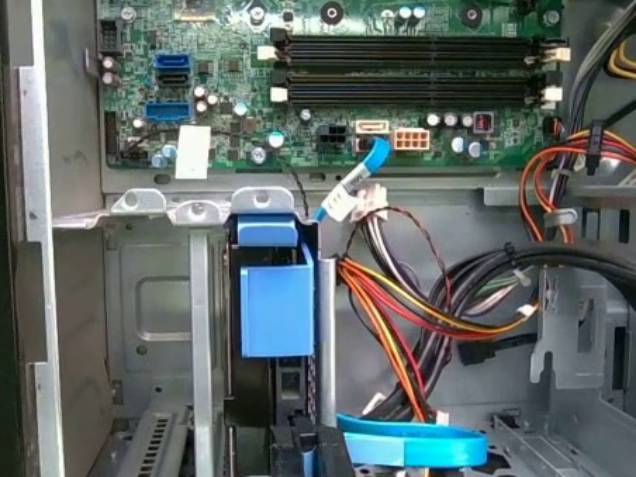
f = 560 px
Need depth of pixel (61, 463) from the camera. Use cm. Pixel (61, 463) appears at a camera distance of 14.5 cm.
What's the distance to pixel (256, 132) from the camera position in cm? Seen from the camera, pixel (256, 132) lies at a depth of 29.2 cm.
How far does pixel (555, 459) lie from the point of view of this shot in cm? The camera sees pixel (555, 459) at a depth of 29.8 cm.
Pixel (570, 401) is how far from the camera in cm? Seen from the camera, pixel (570, 401) lies at a depth of 31.3 cm.
